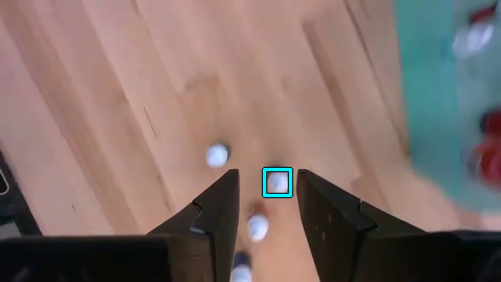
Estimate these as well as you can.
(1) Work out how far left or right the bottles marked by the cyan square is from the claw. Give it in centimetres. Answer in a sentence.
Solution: The arm's lateral step to align the jaws with the bottles marked by the cyan square is 1.2cm right.
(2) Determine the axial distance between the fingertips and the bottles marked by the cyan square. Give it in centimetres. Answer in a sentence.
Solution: The approach depth from the fingertips to the bottles marked by the cyan square is about 8.5cm.
